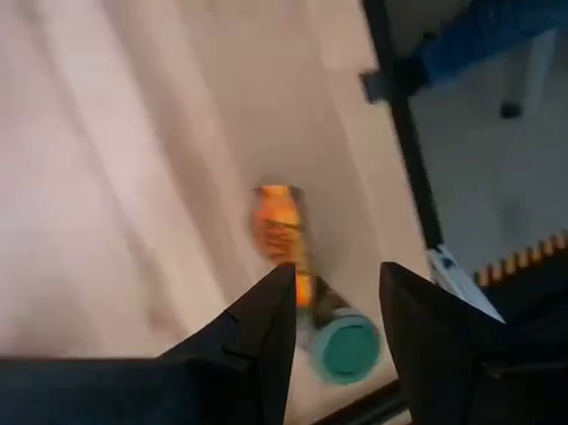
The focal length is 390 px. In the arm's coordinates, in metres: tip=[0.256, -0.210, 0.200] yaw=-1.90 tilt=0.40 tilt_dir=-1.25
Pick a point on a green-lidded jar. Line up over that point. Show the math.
Green-lidded jar: at (344, 347)
Where the gripper would land: (231, 216)
Error right in the image: about 0.048 m
Error up in the image: about -0.066 m
Image right, in the arm's axes = (cos(yaw), sin(yaw)) = (cos(-1.90), sin(-1.90)) = (-0.323, -0.946)
Image up, in the arm's axes = (-sin(yaw), cos(yaw)) = (0.946, -0.323)
Move = error right * image right + error up * image up = 0.048 * (-0.323, -0.946) + (-0.066) * (0.946, -0.323) = (-0.078, -0.024) m
Goal = tip + move = (0.256, -0.210) + (-0.078, -0.024) = (0.178, -0.234) m
Length of the move = sqrt((-0.078)^2 + (-0.024)^2) = 0.082 m
Already lined up (within 0.02 m)? 0.082 >= 0.02, so no
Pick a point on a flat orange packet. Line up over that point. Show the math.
Flat orange packet: at (279, 226)
Where the gripper would land: (231, 216)
Error right in the image: about 0.022 m
Error up in the image: about -0.001 m
Image right, in the arm's axes = (cos(yaw), sin(yaw)) = (cos(-1.90), sin(-1.90)) = (-0.323, -0.946)
Image up, in the arm's axes = (-sin(yaw), cos(yaw)) = (0.946, -0.323)
Move = error right * image right + error up * image up = 0.022 * (-0.323, -0.946) + (-0.001) * (0.946, -0.323) = (-0.008, -0.020) m
Goal = tip + move = (0.256, -0.210) + (-0.008, -0.020) = (0.248, -0.230) m
Length of the move = sqrt((-0.008)^2 + (-0.020)^2) = 0.022 m
Already lined up (within 0.02 m)? 0.022 >= 0.02, so no
